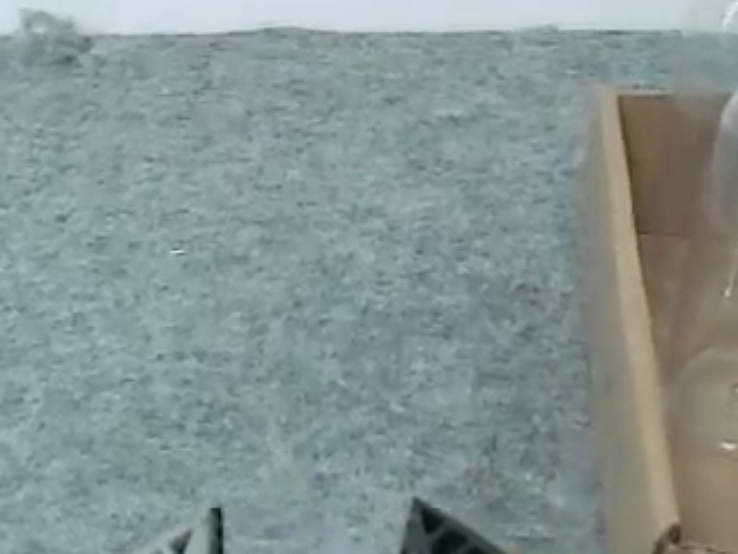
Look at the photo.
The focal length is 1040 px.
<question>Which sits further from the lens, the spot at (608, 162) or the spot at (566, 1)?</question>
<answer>the spot at (566, 1)</answer>
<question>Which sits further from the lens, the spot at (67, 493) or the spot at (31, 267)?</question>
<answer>the spot at (31, 267)</answer>
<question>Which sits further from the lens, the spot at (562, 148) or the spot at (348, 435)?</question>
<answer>the spot at (562, 148)</answer>
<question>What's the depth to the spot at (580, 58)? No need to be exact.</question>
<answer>roughly 44 centimetres</answer>
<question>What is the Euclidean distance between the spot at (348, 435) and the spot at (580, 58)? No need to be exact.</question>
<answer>roughly 22 centimetres</answer>
